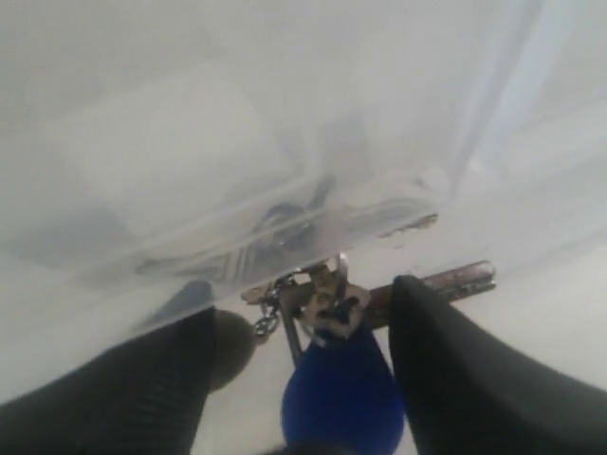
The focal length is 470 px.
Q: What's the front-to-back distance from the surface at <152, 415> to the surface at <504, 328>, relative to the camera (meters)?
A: 0.112
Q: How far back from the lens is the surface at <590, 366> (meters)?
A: 0.176
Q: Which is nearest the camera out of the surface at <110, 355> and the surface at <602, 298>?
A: surface at <110, 355>
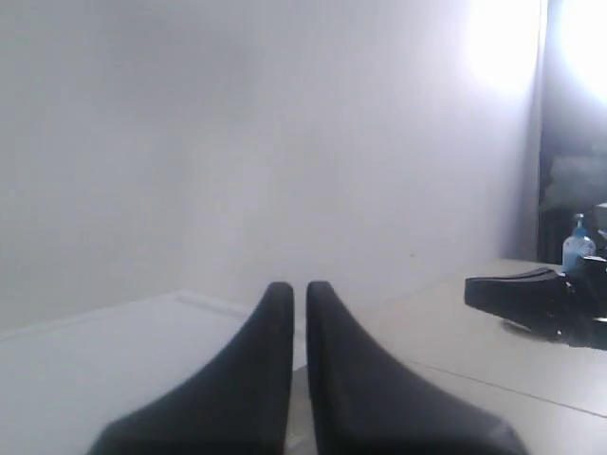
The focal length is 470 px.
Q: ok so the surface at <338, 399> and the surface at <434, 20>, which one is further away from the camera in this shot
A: surface at <434, 20>
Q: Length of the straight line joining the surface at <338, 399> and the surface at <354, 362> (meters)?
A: 0.013
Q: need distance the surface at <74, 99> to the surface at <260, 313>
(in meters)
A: 0.497
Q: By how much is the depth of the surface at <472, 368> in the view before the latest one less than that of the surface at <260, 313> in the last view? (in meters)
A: 0.020
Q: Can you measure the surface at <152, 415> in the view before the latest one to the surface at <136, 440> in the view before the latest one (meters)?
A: 0.007
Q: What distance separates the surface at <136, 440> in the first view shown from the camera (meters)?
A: 0.064
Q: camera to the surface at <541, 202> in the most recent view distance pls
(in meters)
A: 1.665
